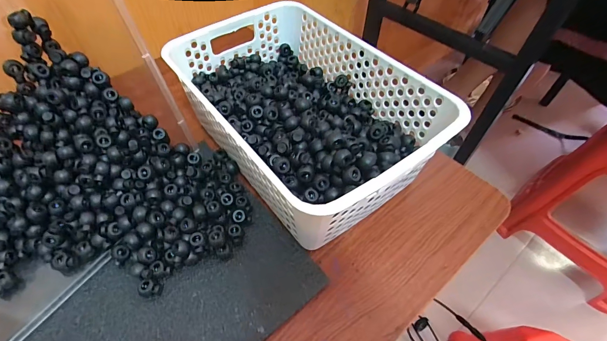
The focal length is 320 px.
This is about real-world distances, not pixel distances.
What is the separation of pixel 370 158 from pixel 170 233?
8.46 inches

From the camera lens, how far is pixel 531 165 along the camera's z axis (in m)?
1.19

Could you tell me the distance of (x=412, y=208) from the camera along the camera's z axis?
1.257 ft

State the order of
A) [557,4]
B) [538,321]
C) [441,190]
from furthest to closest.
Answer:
[538,321] → [557,4] → [441,190]

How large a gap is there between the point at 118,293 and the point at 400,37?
1610mm

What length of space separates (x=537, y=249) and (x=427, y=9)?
947 millimetres

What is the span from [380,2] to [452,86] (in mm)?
473

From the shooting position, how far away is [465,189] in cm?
40.1

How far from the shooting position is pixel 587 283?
0.82 m

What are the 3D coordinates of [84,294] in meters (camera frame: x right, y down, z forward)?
(-0.217, 0.123, 0.300)

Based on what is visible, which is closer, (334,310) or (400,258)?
(334,310)

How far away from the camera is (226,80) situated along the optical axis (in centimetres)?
42.4

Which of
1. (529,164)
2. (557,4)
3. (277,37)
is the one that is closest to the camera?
(277,37)

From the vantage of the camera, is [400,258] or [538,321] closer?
[400,258]

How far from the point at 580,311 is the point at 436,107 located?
0.88m

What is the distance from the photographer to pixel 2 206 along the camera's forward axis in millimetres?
311

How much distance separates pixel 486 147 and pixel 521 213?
0.44 meters

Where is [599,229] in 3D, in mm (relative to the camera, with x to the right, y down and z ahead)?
(874, 178, 997)

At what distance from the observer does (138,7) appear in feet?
1.68

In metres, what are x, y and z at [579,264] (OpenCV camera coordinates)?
(0.668, 0.230, 0.810)

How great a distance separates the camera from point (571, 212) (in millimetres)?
1024

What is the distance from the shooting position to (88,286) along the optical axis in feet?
1.00
